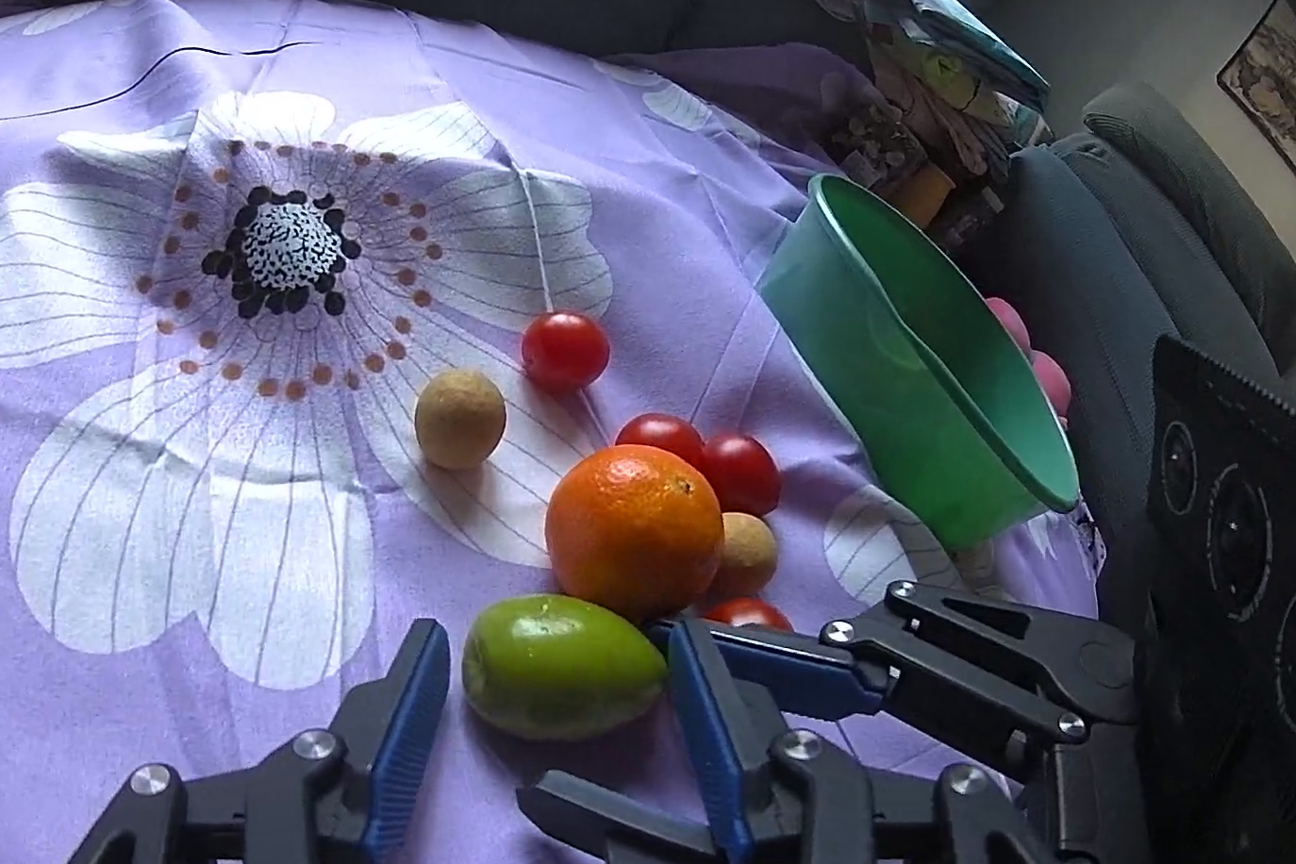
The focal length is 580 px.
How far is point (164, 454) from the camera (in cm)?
11.1
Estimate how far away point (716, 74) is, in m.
0.484
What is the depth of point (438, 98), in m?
0.235
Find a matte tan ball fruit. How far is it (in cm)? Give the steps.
Location: (459, 411)
Edge pixels: (460, 370), (460, 470)
Size in the image = 470 - 370 = 100 px
Real size ≈ 2.6 cm
Depth = focal length · real size / size in the image = 580 · 2.6 / 100 = 15.1 cm
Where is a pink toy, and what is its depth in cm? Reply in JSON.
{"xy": [1020, 330], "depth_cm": 48.5}
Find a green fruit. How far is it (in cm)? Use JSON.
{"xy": [548, 666], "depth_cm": 11.3}
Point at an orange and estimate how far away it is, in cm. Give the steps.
Location: (632, 517)
Edge pixels: (551, 496), (719, 563)
Size in the image = √((719 - 551)² + (563 - 496)²) = 181 px
Real size ≈ 4.4 cm
Depth = focal length · real size / size in the image = 580 · 4.4 / 181 = 14.1 cm
